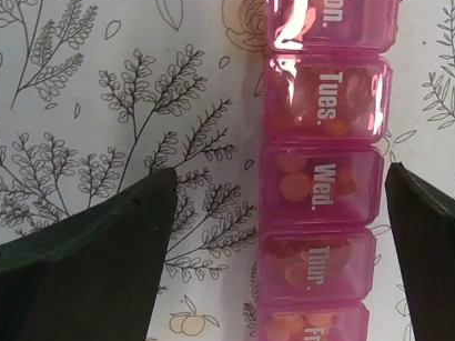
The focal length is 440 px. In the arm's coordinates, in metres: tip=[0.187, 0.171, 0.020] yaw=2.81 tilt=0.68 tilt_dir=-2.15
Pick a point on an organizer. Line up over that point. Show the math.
Organizer: pixel (327, 139)
Spot straight below the gripper: (281, 177)
Error right in the picture ≈ 0.012 m
Error up in the picture ≈ 0.017 m
Picture right, in the arm's axes = (cos(yaw), sin(yaw)) = (cos(2.81), sin(2.81)) = (-0.946, 0.326)
Picture up, in the arm's axes = (-sin(yaw), cos(yaw)) = (-0.326, -0.946)
Move = error right * picture right + error up * picture up = 0.012 * (-0.946, 0.326) + 0.017 * (-0.326, -0.946) = (-0.017, -0.012) m
Goal = tip + move = (0.187, 0.171) + (-0.017, -0.012) = (0.170, 0.159) m
Length of the move = sqrt((-0.017)^2 + (-0.012)^2) = 0.021 m
Lined up before moving (within 0.02 m)? 0.021 >= 0.02, so no
